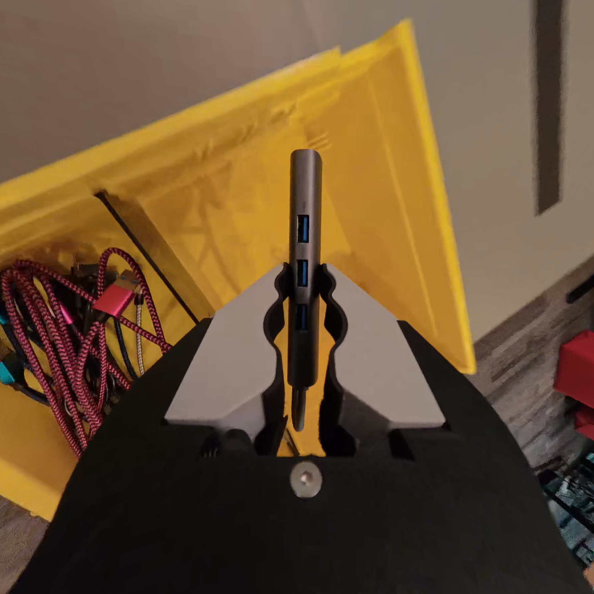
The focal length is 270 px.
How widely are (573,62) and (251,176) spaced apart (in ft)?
1.21

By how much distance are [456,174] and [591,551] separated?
21.819 ft

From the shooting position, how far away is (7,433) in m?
0.17

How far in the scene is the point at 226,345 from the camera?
0.277 feet

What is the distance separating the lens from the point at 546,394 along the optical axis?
1980mm

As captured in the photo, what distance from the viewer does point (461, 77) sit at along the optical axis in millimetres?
236

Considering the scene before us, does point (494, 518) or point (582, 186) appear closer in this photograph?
point (494, 518)

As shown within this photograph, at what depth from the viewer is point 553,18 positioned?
0.25 metres

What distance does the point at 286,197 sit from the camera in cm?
21.4

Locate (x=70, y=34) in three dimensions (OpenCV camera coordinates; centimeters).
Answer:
(-12.3, -14.4, 15.0)

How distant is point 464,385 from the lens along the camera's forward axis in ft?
0.23

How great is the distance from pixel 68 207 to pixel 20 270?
0.240 feet

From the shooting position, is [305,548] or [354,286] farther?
[354,286]

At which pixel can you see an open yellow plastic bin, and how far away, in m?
(383, 146), 0.151 m

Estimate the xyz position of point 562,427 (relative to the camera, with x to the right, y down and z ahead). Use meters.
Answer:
(2.310, 1.121, 2.284)

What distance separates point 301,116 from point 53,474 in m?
0.27

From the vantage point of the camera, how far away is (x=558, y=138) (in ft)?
0.98

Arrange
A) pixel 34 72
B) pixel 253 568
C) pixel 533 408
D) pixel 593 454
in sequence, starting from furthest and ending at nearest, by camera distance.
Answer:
pixel 593 454, pixel 533 408, pixel 34 72, pixel 253 568
